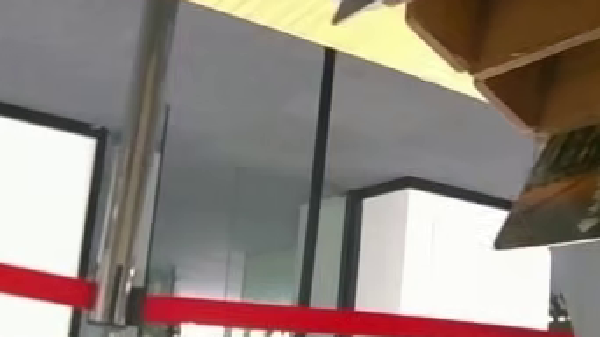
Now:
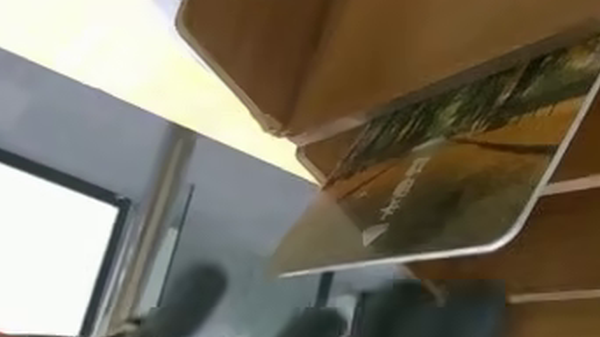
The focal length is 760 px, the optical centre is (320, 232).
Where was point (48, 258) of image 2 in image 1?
[35, 199]
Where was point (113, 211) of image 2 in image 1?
[91, 142]
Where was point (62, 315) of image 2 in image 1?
[59, 252]
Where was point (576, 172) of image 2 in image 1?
out of view
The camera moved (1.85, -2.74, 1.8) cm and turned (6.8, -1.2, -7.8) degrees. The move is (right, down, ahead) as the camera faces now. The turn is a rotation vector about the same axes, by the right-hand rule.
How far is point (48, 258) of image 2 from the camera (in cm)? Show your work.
Match in image 1: (35, 199)
Lens distortion: small
Corrected for the turn = (35, 199) rotated by (-6.8, 1.2, 7.8) degrees = (54, 252)
Parallax in x = 54 − 48 = 6 px, too small to triangulate
Depth by eye ≈ 298.5 cm
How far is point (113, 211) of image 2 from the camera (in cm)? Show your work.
Match in image 1: (91, 142)
Lens distortion: small
Corrected for the turn = (91, 142) rotated by (-6.8, 1.2, 7.8) degrees = (118, 204)
Parallax in y = 204 − 211 = -7 px, too small to triangulate
Depth by eye ≈ 311.8 cm
